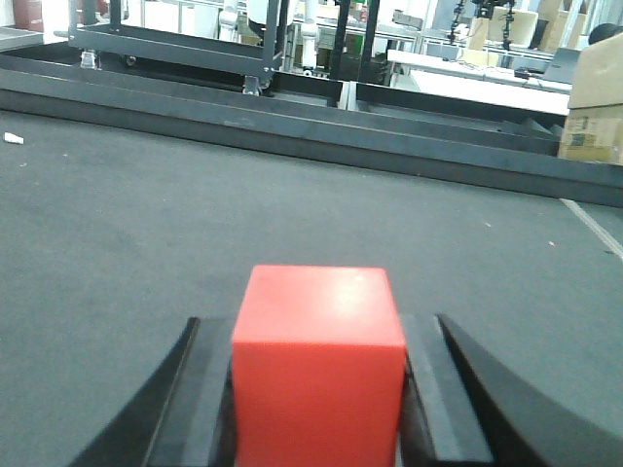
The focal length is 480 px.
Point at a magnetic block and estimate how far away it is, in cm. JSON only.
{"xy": [319, 360], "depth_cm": 9.2}
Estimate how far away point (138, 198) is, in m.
0.702
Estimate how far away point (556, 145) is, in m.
1.169
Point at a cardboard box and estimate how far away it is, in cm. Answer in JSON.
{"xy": [596, 112], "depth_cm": 99.3}
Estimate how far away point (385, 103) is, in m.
1.857
